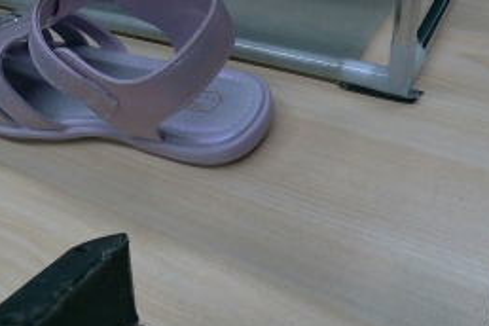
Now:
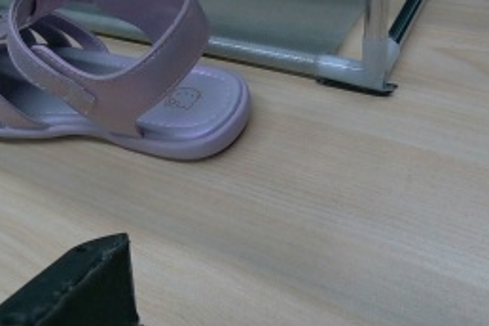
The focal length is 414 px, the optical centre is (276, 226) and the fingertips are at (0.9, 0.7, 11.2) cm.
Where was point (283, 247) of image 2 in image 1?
[307, 258]
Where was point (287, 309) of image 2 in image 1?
[312, 323]
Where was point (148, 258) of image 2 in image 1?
[169, 266]
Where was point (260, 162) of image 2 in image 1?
[283, 169]
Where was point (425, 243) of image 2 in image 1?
[454, 258]
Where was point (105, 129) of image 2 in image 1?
[124, 132]
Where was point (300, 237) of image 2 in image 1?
[325, 249]
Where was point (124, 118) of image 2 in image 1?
[146, 122]
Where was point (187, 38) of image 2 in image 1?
[213, 43]
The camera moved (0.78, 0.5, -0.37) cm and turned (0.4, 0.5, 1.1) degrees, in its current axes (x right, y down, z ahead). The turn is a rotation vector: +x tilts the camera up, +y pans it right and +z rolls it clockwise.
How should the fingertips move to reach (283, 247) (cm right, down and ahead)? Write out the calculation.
Same point in image 1: (307, 258)
Lens distortion: small
Corrected for the turn = (307, 258) rotated by (-0.4, -0.5, -1.1) degrees = (304, 260)
Disparity in x = 304 − 283 = 21 px
Pixels from centre = 304 − 276 = 28 px
Depth = (focal length × move right − pixels from centre × move ahead) ÷ disparity = (414 × 0.78 − 28 × (-0.37)) ÷ 21 = (322.92 − (-10.36)) ÷ 21 = 333.28 ÷ 21 = 15.9 cm
Right of the camera = (x − centre x) × depth ÷ focal length = (283 − 276) × 15.9 ÷ 414 = 0.3 cm
Down from the camera = (y − centre y) × depth ÷ focal length = (247 − 226) × 15.9 ÷ 414 = 0.8 cm
From the fingertips = (right, down, depth) − fingertips = (0.3, 0.8, 15.9) − (0.9, 0.7, 11.2) = (-0.6, 0.1, 4.7) cm
If I closed now, would that point be between the fingertips? no
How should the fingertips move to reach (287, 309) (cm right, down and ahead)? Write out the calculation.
Same point in image 1: (312, 323)
Lens distortion: small
Corrected for the turn = (312, 323) rotated by (-0.4, -0.5, -1.1) degrees = (310, 325)
Disparity in x = 310 − 287 = 23 px
Pixels from centre = 310 − 276 = 34 px
Depth = (focal length × move right − pixels from centre × move ahead) ÷ disparity = (414 × 0.78 − 34 × (-0.37)) ÷ 23 = (322.92 − (-12.58)) ÷ 23 = 335.5 ÷ 23 = 14.6 cm
Right of the camera = (x − centre x) × depth ÷ focal length = (287 − 276) × 14.6 ÷ 414 = 0.4 cm
Down from the camera = (y − centre y) × depth ÷ focal length = (309 − 226) × 14.6 ÷ 414 = 2.9 cm
From the fingertips = (right, down, depth) − fingertips = (0.4, 2.9, 14.6) − (0.9, 0.7, 11.2) = (-0.5, 2.2, 3.4) cm
If I closed now, would that point be between the fingertips? no
